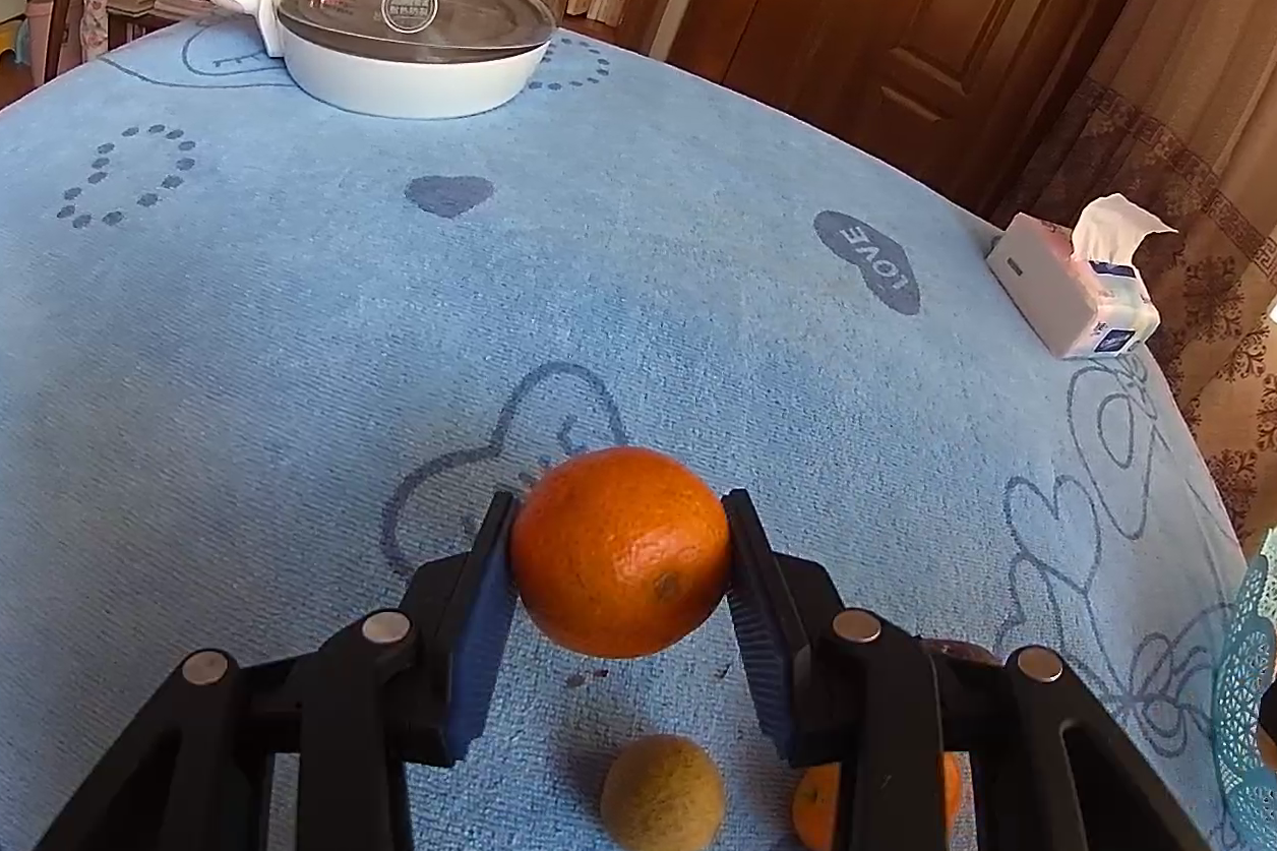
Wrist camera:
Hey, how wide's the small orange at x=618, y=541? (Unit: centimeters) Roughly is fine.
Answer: About 4 centimeters
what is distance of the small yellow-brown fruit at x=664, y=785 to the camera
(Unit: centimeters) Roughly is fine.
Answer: About 10 centimeters
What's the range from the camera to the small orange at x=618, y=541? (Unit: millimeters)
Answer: About 93 millimeters
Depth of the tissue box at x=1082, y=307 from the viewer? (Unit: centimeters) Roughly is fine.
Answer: About 30 centimeters
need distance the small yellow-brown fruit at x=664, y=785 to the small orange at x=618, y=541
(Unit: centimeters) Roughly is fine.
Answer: About 5 centimeters
